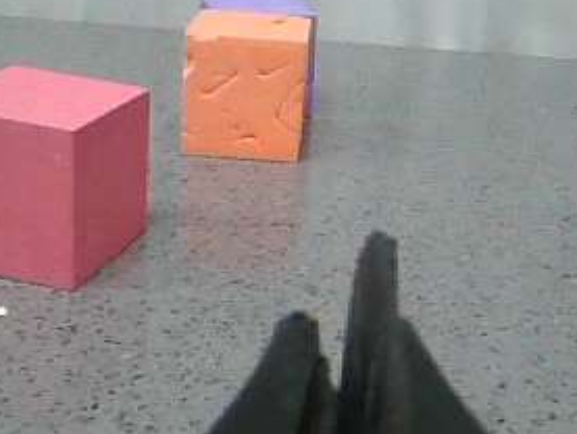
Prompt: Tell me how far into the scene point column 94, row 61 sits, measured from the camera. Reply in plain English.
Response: The camera is 68.1 cm from point column 94, row 61.

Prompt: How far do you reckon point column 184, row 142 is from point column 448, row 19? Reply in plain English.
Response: They're about 33.5 cm apart.

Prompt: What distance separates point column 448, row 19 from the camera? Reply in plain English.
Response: Estimated at 77.6 cm.

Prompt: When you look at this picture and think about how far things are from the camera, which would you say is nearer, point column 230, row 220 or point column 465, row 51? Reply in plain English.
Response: Point column 230, row 220 is closer.

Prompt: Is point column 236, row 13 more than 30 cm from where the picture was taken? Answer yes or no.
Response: yes

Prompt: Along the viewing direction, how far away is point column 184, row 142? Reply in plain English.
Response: Somewhere near 51.5 cm.

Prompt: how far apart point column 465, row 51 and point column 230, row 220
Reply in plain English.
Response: Estimated: 39.8 cm.

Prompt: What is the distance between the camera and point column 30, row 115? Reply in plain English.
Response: About 36.2 cm from the camera.

